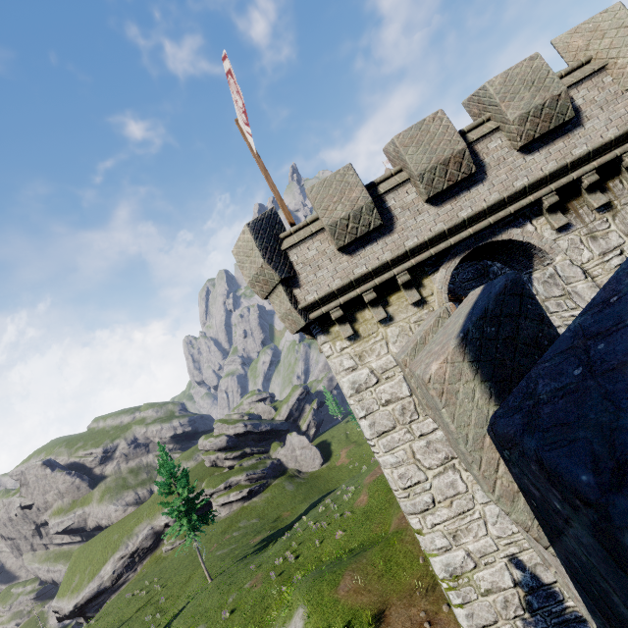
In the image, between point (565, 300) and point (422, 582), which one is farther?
point (422, 582)

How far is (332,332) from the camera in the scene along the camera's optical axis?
884cm

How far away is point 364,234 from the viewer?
321 inches

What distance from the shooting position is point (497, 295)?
9.52 ft

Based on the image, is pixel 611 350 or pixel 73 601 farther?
pixel 73 601

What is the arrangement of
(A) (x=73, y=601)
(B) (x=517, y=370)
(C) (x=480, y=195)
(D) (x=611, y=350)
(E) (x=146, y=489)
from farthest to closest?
(E) (x=146, y=489)
(A) (x=73, y=601)
(C) (x=480, y=195)
(B) (x=517, y=370)
(D) (x=611, y=350)

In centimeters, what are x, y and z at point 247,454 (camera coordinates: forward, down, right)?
(6662, 2988, -1405)

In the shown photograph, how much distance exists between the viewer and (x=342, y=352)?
344 inches

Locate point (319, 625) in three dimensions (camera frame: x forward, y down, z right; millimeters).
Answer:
(15523, 15402, 267)

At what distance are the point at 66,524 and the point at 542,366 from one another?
3772 inches

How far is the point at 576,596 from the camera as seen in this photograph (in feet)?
13.5

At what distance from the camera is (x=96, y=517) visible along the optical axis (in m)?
66.4

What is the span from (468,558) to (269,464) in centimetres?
6279

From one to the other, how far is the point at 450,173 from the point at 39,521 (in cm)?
10419

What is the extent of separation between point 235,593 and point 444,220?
111 feet

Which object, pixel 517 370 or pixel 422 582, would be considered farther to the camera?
pixel 422 582

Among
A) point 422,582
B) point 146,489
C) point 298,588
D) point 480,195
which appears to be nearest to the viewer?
point 480,195

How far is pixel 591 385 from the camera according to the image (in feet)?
3.04

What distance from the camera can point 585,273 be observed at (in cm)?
761

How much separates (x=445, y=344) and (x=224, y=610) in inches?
1263

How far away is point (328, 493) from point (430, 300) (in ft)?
154

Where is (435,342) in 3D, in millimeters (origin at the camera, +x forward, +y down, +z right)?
(3771, 348, 1456)

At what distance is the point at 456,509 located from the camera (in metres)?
7.87
